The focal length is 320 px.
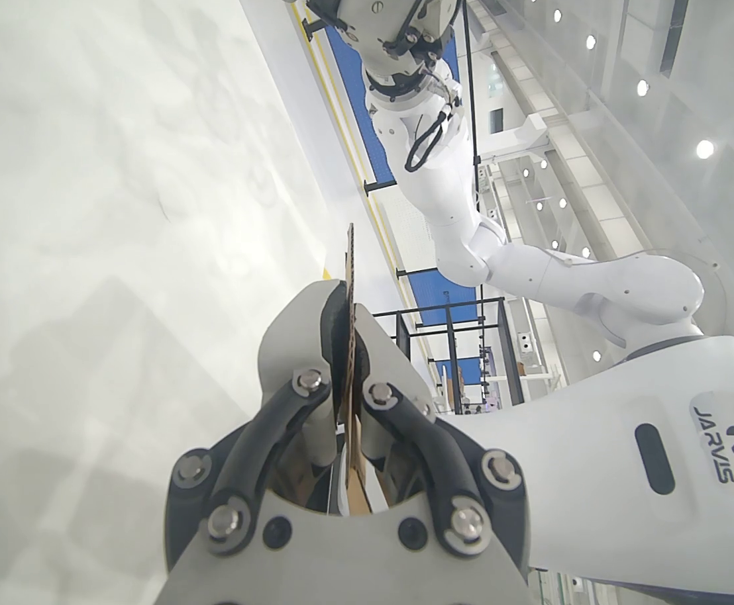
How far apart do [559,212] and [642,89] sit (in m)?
1.929

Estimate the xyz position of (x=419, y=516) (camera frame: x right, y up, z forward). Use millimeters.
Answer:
(10, -41, 60)

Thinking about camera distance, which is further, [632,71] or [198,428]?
[632,71]

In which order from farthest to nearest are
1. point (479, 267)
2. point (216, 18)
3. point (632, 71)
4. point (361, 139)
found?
point (632, 71) > point (361, 139) > point (479, 267) > point (216, 18)

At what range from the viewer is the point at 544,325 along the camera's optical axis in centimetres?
510.1

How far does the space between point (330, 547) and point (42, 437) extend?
191 mm

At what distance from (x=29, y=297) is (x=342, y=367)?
0.580 feet

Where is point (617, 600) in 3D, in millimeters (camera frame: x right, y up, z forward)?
(3218, -3791, 3675)

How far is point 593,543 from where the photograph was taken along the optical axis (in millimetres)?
330

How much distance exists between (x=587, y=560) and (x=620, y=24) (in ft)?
20.042

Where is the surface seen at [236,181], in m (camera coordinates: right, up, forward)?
(-0.148, 0.138, 0.353)

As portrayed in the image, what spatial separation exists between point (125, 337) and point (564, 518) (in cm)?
47.9

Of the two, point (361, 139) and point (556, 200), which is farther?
point (556, 200)

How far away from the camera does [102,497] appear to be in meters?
0.171

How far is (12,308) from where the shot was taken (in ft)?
0.467

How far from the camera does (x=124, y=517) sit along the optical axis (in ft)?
0.593

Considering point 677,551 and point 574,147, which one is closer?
point 677,551

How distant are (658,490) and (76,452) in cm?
48.7

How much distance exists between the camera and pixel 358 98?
273.6 centimetres

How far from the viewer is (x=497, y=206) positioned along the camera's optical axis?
5.895 meters

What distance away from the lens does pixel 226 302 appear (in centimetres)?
31.2

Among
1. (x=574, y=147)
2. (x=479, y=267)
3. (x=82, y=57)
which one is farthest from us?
(x=574, y=147)

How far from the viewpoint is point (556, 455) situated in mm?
388
